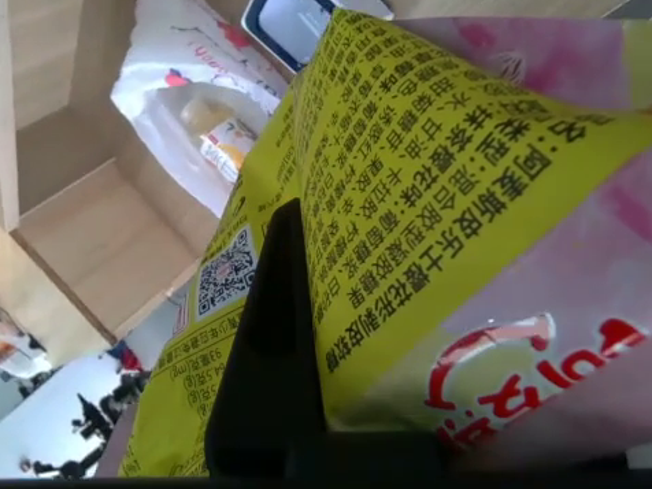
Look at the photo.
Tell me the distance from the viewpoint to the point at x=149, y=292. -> 90.7 centimetres
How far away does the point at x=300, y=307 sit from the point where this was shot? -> 8.5 centimetres
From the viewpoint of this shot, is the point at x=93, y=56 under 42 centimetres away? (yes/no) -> No
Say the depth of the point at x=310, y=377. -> 7.4 centimetres
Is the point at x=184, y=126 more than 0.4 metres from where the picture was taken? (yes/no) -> Yes
